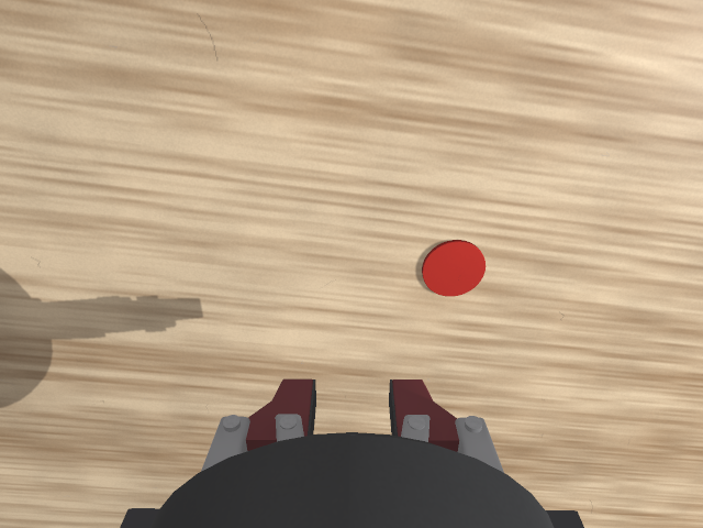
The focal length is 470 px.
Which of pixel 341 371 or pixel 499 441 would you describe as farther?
pixel 499 441

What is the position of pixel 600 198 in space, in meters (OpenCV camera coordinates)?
(0.094, -0.025, 0.176)

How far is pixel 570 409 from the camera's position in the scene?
23.1cm

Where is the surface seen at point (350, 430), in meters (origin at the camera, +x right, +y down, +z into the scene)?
(0.000, 0.083, 0.233)

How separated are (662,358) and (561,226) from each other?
9.2cm

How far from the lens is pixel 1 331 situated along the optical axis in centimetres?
19.7

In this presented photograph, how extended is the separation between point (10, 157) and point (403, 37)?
0.140 m

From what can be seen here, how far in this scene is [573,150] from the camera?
0.547 ft

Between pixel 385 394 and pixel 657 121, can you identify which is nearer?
pixel 657 121

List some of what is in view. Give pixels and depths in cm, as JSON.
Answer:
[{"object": "coin", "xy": [454, 267], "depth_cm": 18.6}]

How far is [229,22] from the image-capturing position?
0.144m

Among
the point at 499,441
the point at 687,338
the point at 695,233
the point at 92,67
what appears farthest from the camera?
the point at 499,441

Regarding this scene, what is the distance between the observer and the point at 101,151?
16.1 cm

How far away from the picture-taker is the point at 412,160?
16.6 centimetres

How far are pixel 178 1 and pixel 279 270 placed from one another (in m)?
0.096

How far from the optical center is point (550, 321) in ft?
0.668

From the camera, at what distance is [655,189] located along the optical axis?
0.175m

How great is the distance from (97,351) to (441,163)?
165mm
